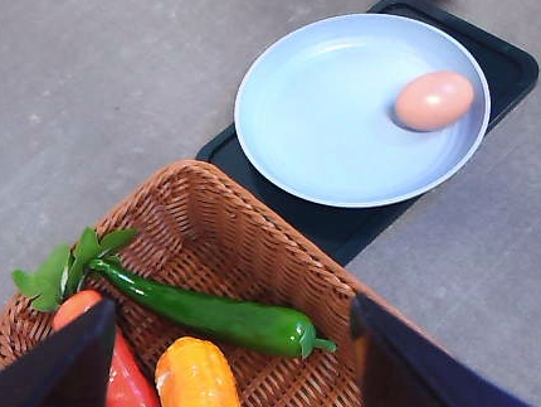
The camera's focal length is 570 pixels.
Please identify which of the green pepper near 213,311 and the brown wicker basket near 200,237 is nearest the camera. The green pepper
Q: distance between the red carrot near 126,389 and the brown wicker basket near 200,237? 0.131 m
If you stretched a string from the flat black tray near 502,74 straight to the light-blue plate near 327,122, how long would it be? 0.153 m
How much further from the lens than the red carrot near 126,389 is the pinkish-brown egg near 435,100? 0.089 m
